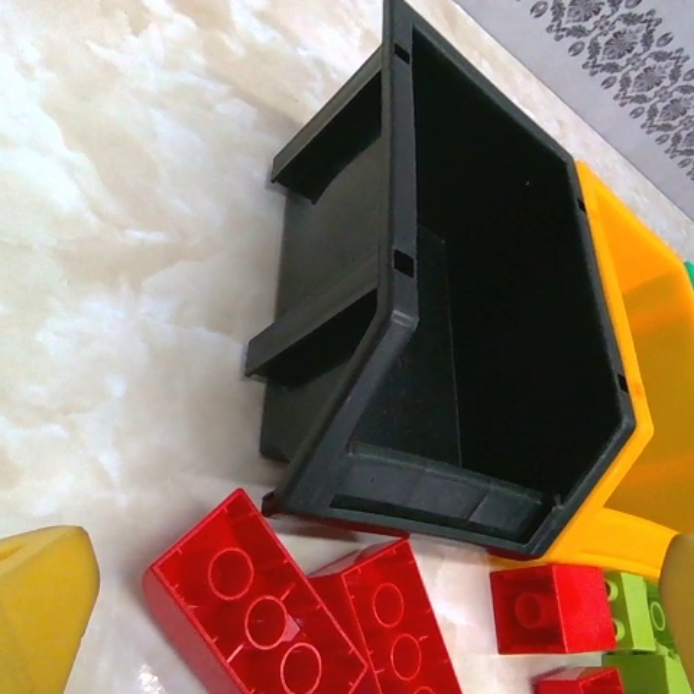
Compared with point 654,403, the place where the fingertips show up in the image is lower.
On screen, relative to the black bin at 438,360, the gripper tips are lower.
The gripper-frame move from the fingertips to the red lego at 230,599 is 3.7 centimeters to the left, 4.7 centimeters down and 3.1 centimeters forward.
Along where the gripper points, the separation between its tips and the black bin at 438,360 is 17.2 centimeters.
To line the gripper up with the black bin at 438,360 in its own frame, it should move 2.9 centimeters to the right and 5.1 centimeters down.
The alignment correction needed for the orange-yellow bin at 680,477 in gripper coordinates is 15.8 centimeters to the right and 11.7 centimeters down.
